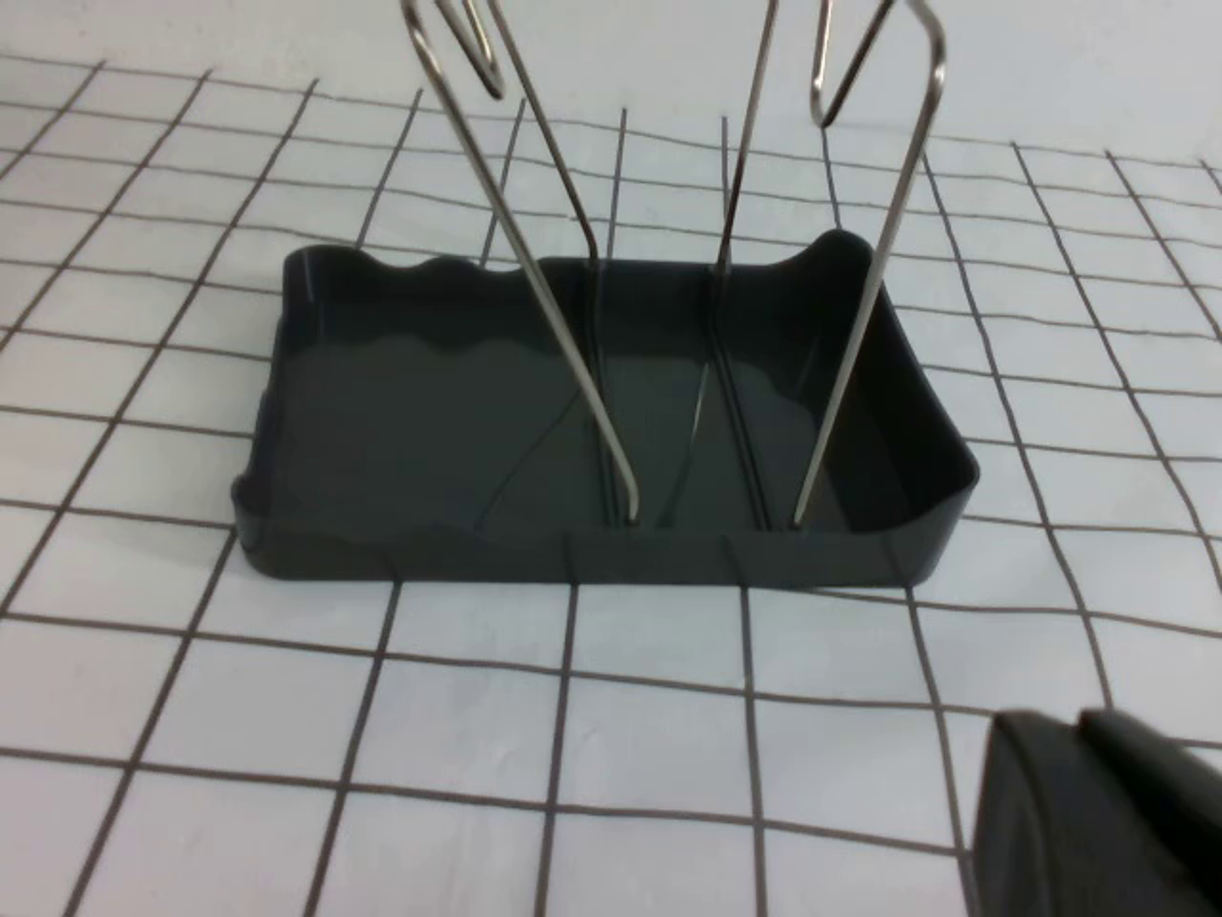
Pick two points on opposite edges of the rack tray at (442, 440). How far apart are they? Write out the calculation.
Actual size ≈ 21.2 cm
Opposite edges: (256, 423), (942, 406)
Size in the image = √((942 - 256)² + (423 - 406)²) = 686 px
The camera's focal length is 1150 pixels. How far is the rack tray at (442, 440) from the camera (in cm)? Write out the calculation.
Distance from the camera = focal length × actual size / size in the image = 1150 × 21.2 / 686 = 35.5 cm
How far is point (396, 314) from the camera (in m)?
0.42
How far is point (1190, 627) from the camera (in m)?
0.35
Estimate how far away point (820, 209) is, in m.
0.52
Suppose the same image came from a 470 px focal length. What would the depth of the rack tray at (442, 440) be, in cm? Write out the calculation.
Distance from the camera = focal length × actual size / size in the image = 470 × 21.2 / 686 = 14.5 cm
